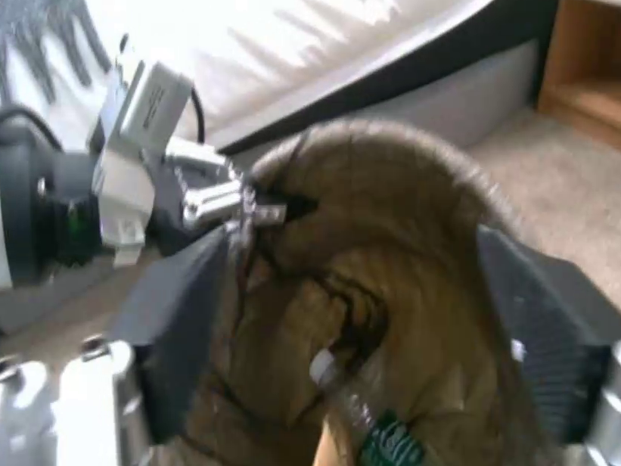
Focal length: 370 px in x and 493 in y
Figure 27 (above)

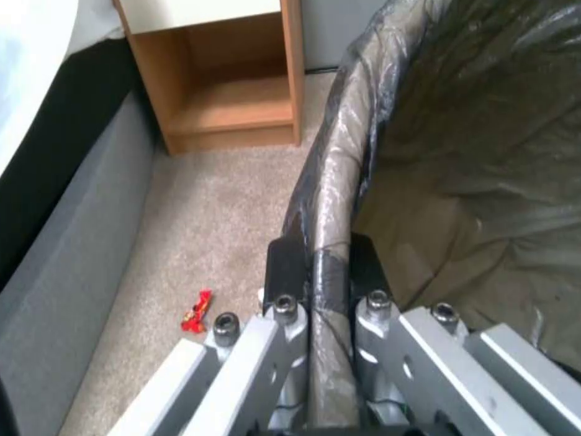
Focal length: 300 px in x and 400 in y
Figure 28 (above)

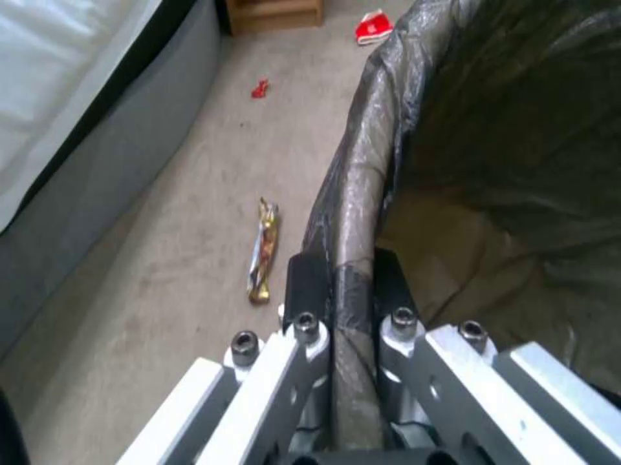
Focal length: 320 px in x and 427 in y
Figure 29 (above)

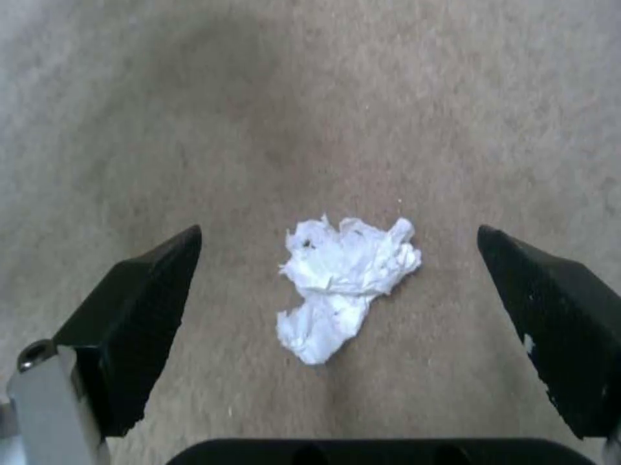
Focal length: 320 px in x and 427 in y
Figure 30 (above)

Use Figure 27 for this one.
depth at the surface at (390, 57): 0.782 m
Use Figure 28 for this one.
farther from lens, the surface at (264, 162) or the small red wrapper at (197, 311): the surface at (264, 162)
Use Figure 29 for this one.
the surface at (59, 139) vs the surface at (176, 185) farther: the surface at (176, 185)
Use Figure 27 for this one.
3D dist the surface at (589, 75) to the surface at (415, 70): 0.703 m
